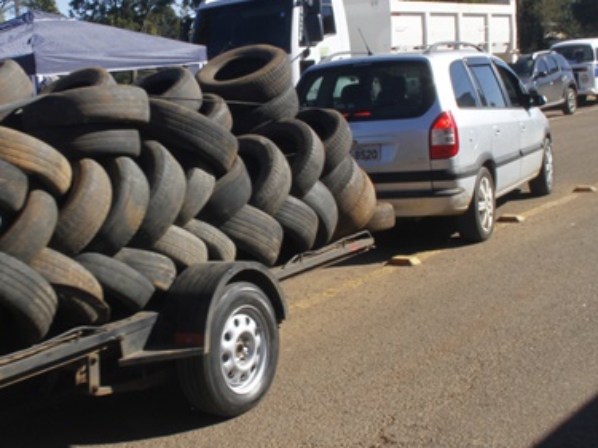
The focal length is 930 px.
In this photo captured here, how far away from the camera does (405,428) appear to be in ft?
15.7

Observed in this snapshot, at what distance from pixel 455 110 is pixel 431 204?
2.94 ft

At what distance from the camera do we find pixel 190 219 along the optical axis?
519 cm

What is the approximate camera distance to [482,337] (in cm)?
626

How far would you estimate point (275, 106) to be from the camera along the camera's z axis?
21.5 feet

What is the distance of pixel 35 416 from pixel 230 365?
1.21 meters

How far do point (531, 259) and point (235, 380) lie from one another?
426 centimetres

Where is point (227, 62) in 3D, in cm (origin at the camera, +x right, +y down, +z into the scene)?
(-57, -127, 734)

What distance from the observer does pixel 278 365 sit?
230 inches

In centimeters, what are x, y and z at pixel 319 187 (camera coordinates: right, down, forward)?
(14, -24, 624)

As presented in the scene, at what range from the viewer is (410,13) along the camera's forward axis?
19070 mm

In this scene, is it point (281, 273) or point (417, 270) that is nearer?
point (281, 273)

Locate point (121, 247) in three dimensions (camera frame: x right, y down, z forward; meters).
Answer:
(-0.90, 0.12, 4.70)

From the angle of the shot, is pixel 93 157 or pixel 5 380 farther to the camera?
pixel 93 157

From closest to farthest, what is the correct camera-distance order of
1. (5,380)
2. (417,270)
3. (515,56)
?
(5,380) < (417,270) < (515,56)

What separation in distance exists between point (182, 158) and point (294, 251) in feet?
3.97

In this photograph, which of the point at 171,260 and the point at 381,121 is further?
the point at 381,121

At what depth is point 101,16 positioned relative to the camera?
58532 millimetres

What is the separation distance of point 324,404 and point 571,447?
4.38 feet

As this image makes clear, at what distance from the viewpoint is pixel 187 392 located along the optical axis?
4.87m

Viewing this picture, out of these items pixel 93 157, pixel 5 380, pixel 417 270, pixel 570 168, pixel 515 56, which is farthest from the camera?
pixel 515 56

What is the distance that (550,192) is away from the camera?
12.4 m

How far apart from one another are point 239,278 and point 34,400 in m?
1.29
